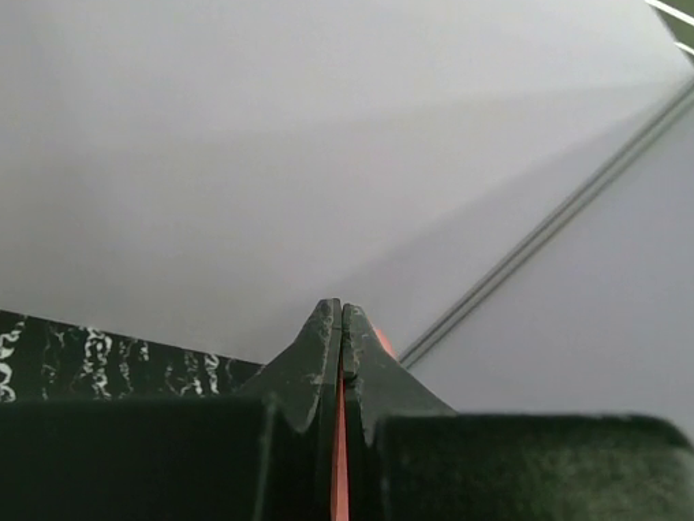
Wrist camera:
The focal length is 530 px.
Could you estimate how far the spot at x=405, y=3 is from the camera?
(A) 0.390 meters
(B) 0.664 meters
B

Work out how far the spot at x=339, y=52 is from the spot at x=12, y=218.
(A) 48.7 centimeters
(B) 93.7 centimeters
A

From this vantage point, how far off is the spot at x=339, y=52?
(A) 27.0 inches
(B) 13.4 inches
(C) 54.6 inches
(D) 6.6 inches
A

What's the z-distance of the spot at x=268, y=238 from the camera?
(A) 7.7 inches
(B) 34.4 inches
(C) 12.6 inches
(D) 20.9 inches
B

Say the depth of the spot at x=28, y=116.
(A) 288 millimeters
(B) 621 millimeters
B

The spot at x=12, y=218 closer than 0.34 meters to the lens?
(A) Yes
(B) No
B

